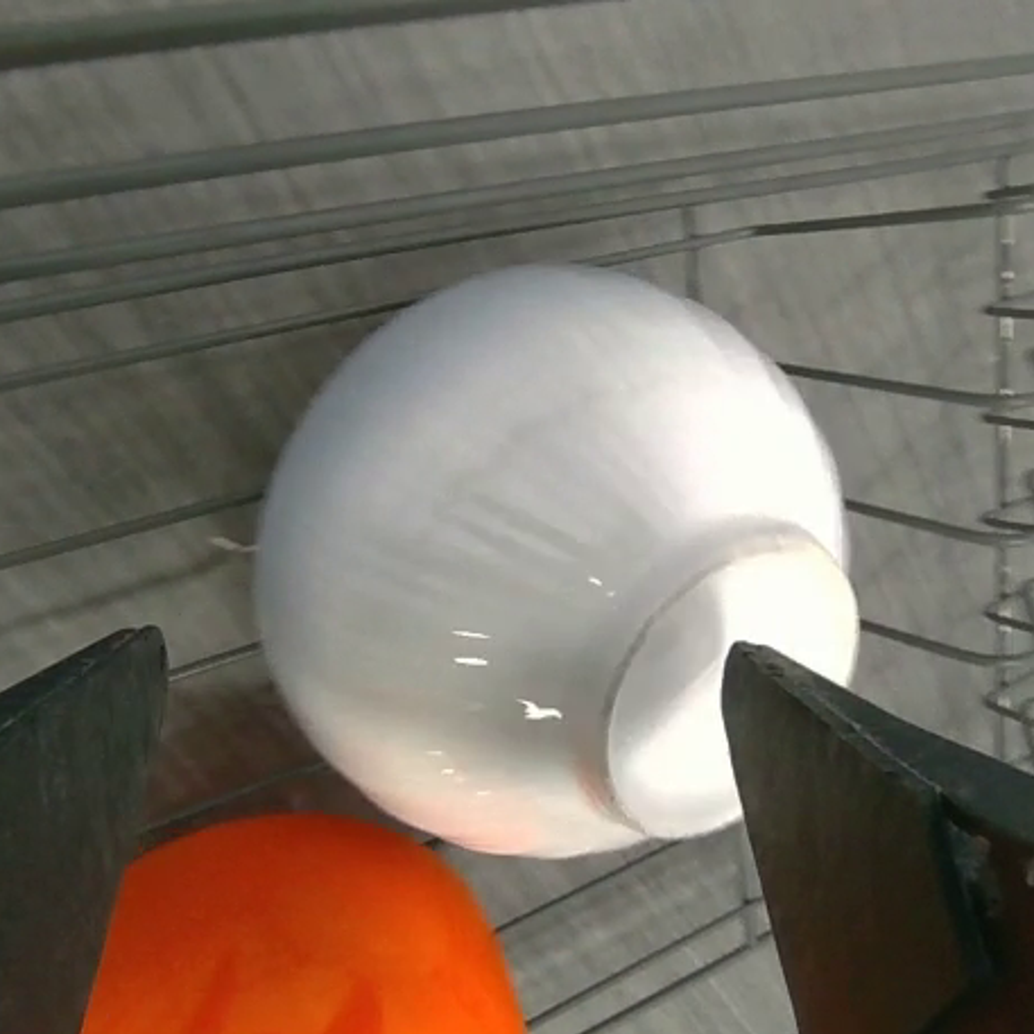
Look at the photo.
Question: need width of the white bowl at 553,503
Reply in plain English.
Answer: Something like 4.0 in.

Question: How far from the camera would you say the white bowl at 553,503 is? Reply in plain English.
Answer: Estimated at 5.8 in.

Question: What is the true 3D distance from the white bowl at 553,503 to the orange bowl at 299,971? Reply in plain English.
Answer: Straight line: 3.7 in.

Question: Please report the distance between the lens and the orange bowl at 299,971. Reply in plain English.
Answer: About 6.7 in.

